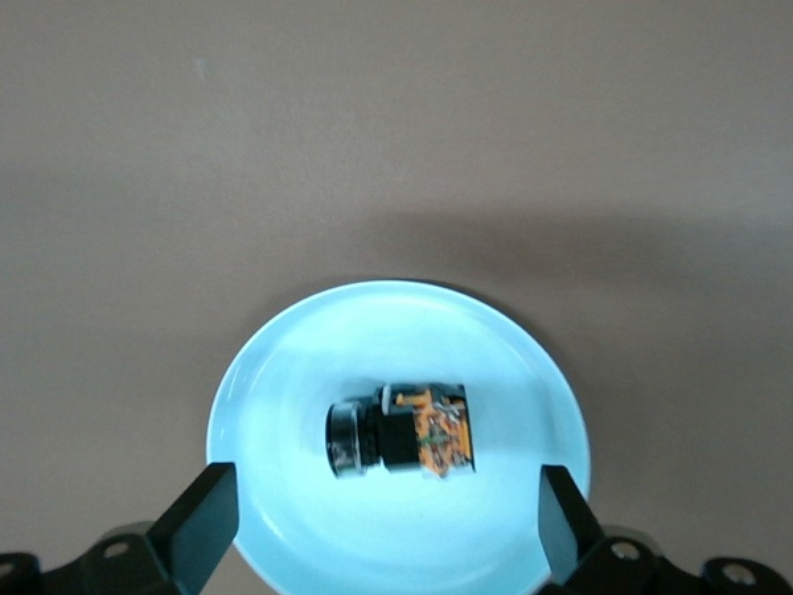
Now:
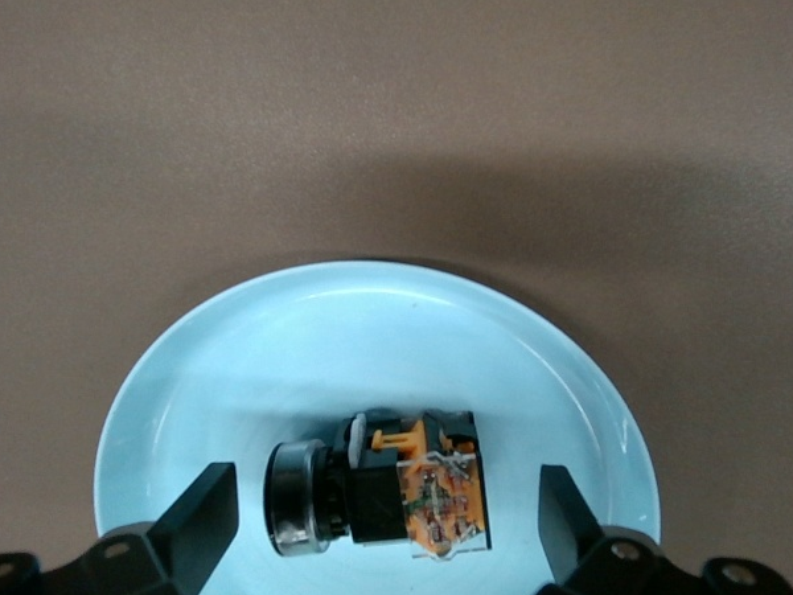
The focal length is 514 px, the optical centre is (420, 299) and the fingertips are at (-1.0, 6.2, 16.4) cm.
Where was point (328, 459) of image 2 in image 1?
[367, 413]
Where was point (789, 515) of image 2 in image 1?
[688, 461]
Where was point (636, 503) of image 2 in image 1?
[572, 447]
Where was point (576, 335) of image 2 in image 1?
[535, 333]
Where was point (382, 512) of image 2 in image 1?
[403, 446]
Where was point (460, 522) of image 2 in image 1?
[454, 453]
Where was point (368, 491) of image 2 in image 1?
[394, 431]
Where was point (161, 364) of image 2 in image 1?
[257, 348]
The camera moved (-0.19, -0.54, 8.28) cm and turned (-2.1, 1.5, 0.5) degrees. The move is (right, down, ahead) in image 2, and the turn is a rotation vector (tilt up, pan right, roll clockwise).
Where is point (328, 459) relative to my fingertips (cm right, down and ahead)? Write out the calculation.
Match in image 1: (367, 413)
Lens distortion: small
Without the rotation = (367, 413) rotated by (2.1, -1.5, -0.5) degrees = (355, 394)
Parallax in y = 394 - 459 = -65 px
Pixels from centre = 394 - 299 = 95 px
Depth = (focal length * move down - pixels from centre * move ahead) / parallax = (514 * (-0.54) - 95 * 8.28) / (-65) = (-277.56 - 786.6) / (-65) = -1064.16 / (-65) = 16.4 cm
Right of the camera = (x - centre x) * depth / focal length = (328 - 420) * 16.4 / 514 = -2.9 cm
Down from the camera = (y - centre y) * depth / focal length = (459 - 299) * 16.4 / 514 = 5.1 cm
From the fingertips = (right, down, depth) - fingertips = (-2.9, 5.1, 16.4) - (-1.0, 6.2, 16.4) = (-1.9, -1.1, 0.0) cm
Between the fingers? maybe
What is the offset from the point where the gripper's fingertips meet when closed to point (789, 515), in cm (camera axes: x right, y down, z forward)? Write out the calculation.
Match in image 1: (688, 461)
Lens distortion: small
Without the rotation = (688, 461) rotated by (2.1, -1.5, -0.5) degrees = (670, 436)
Parallax in x = 670 - 789 = -119 px
Pixels from centre = 670 - 420 = 250 px
Depth = (focal length * move right - pixels from centre * move ahead) / parallax = (514 * (-0.19) - 250 * 8.28) / (-119) = (-97.66 - 2070) / (-119) = -2167.66 / (-119) = 18.2 cm
Right of the camera = (x - centre x) * depth / focal length = (789 - 420) * 18.2 / 514 = 13.1 cm
Down from the camera = (y - centre y) * depth / focal length = (515 - 299) * 18.2 / 514 = 7.6 cm
From the fingertips = (right, down, depth) - fingertips = (13.1, 7.6, 18.2) - (-1.0, 6.2, 16.4) = (14.1, 1.4, 1.8) cm
Between the fingers? no
